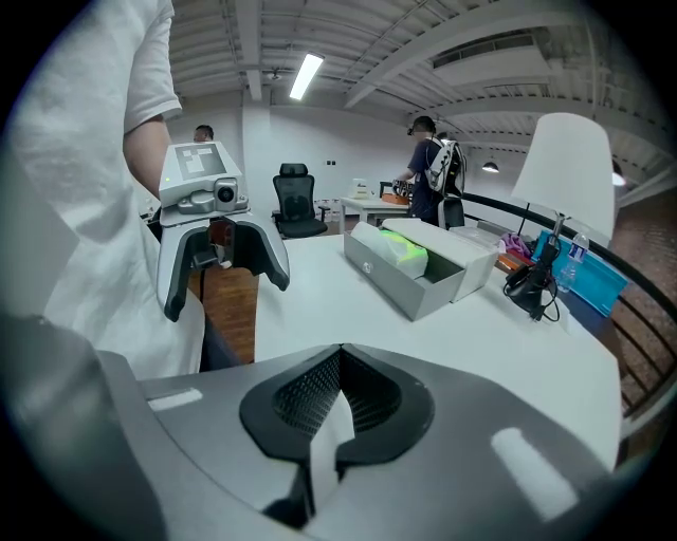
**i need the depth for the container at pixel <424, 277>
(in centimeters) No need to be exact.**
Roughly 30 cm.

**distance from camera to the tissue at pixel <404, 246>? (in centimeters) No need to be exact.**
27 cm from the camera.

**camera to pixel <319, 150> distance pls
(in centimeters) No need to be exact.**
It's about 302 cm away.

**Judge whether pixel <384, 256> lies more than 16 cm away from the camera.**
yep

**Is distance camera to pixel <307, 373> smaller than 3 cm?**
nope

